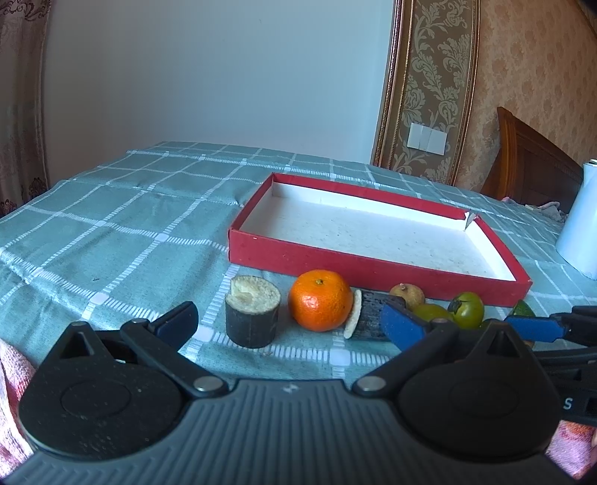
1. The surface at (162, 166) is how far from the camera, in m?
0.481 metres.
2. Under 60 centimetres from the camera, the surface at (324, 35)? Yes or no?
no
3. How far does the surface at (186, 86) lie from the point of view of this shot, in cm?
76.2 centimetres from the camera.
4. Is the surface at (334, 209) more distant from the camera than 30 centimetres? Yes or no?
yes
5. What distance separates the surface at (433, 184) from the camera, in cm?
Roughly 63.9 centimetres.
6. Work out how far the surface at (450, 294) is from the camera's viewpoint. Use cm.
About 22.0 centimetres from the camera.
